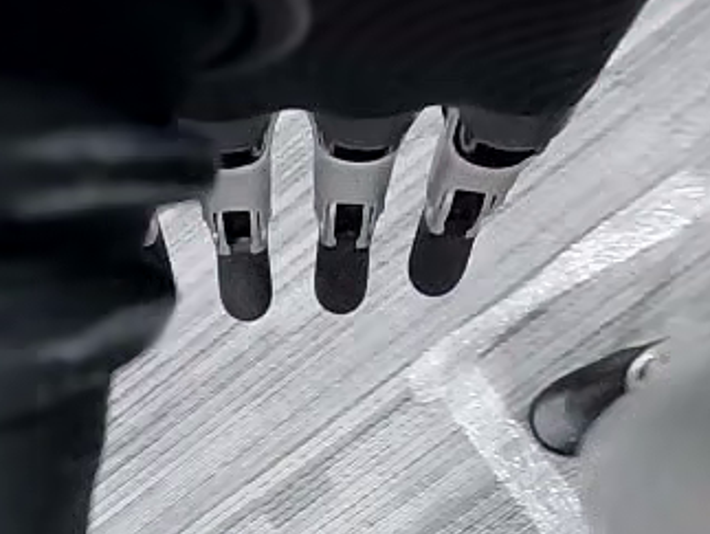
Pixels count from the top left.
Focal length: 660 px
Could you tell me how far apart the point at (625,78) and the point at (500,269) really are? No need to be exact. Roughly 183 mm
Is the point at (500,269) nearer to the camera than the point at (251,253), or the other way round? The point at (251,253)
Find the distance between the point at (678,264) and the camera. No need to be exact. Roughly 545 mm
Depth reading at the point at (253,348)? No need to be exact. Roughly 590 mm
